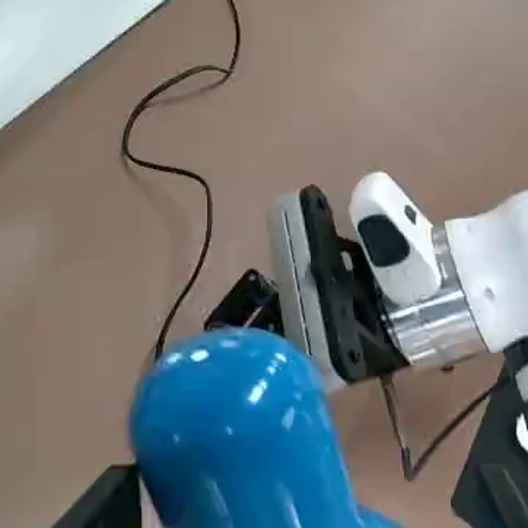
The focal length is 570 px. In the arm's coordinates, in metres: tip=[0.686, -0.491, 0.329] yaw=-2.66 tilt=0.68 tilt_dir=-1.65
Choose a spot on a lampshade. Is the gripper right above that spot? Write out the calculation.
Lampshade: pixel (244, 458)
Where the gripper would land: (312, 474)
Gap right in the image ≈ -0.026 m
Gap up in the image ≈ -0.001 m
Image right, in the arm's axes = (cos(yaw), sin(yaw)) = (cos(-2.66), sin(-2.66)) = (-0.886, -0.463)
Image up, in the arm's axes = (-sin(yaw), cos(yaw)) = (0.463, -0.886)
Move = gap right * image right + gap up * image up = -0.026 * (-0.886, -0.463) + (-0.001) * (0.463, -0.886) = (0.023, 0.013) m
Target = tip + move = (0.686, -0.491) + (0.023, 0.013) = (0.709, -0.478) m
Length of the move = sqrt(0.023^2 + 0.013^2) = 0.026 m
Lined up (within 0.02 m)? 0.026 >= 0.02, so no
